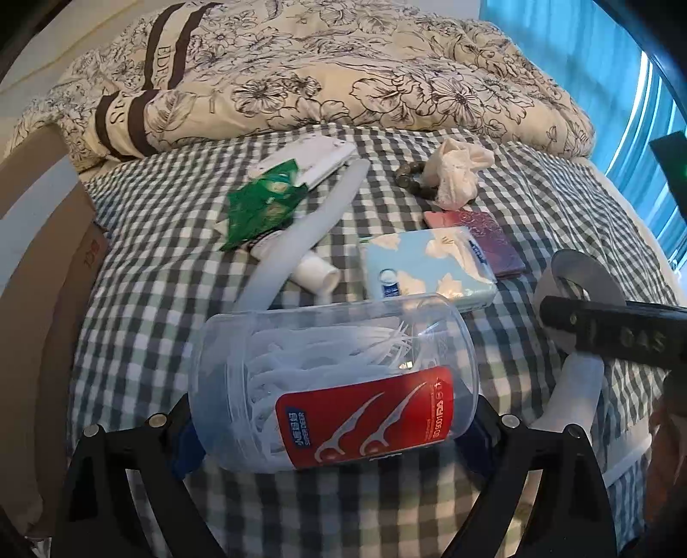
What's the distance from my viewpoint to the spot at (472, 416)? Roughly is fine. Tell me briefly.
Looks like 71 mm.
distance the spot at (281, 269) and the spot at (312, 272)
Roughly is fine. Tell me briefly.
approx 17 mm
How far do you reckon the spot at (309, 211) is from the spot at (249, 137)? Roughly is fine. Tell me briefly.
Estimated: 185 mm.
Estimate how far from the lens the spot at (309, 211) is. Roughly is fine. Tell me briefly.
202 mm.
what is distance between the spot at (472, 416) and the spot at (341, 516)
Roughly is fine. Answer in a sentence.
That's roughly 71 mm.
Which one is more in the foreground, the spot at (281, 269) or the spot at (249, 137)? Answer in a sentence.
It's the spot at (281, 269).
